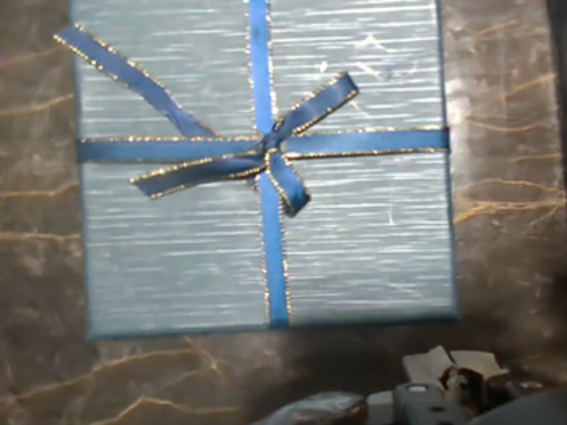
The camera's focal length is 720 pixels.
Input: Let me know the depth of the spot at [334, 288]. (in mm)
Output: ~291 mm.
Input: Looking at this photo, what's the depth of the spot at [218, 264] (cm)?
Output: ~29.4 cm.
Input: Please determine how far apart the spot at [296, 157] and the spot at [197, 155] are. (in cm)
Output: ~4.0 cm.
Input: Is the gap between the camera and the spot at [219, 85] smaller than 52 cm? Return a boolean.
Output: True
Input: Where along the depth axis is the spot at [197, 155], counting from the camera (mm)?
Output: ~294 mm.
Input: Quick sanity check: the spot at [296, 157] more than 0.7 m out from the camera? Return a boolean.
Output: False
